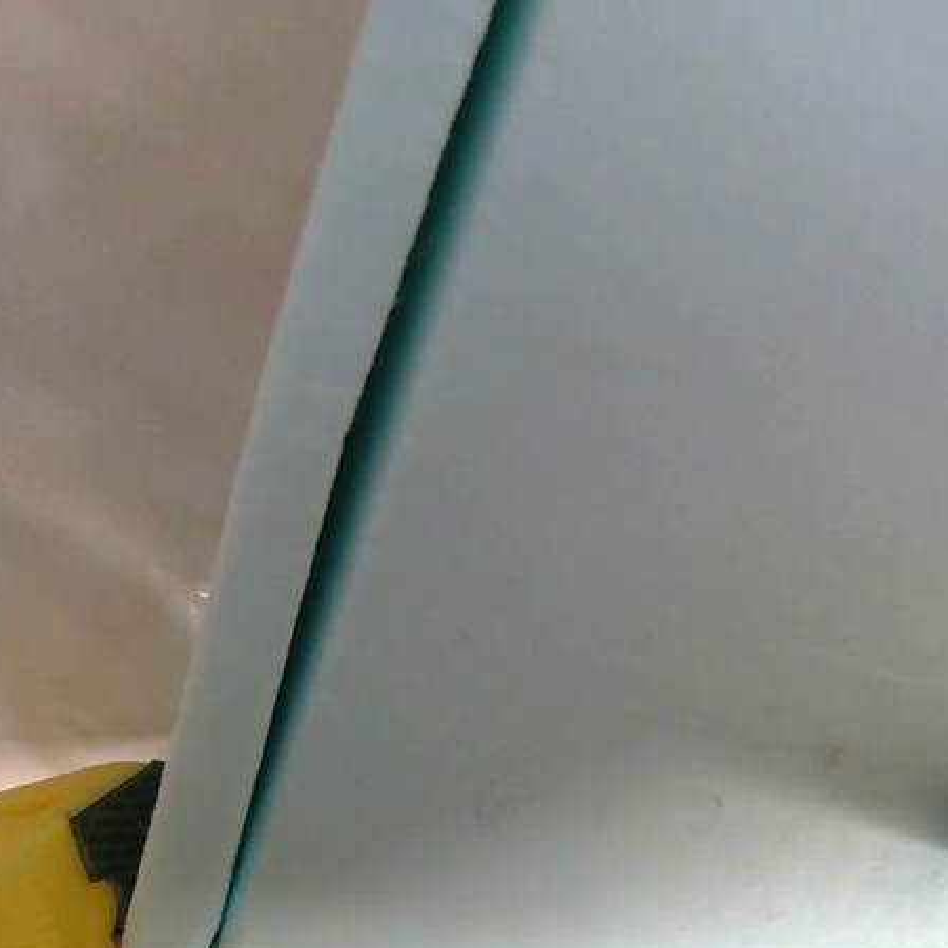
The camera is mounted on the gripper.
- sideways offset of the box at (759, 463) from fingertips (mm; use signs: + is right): 17
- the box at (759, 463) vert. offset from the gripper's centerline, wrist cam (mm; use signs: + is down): -41
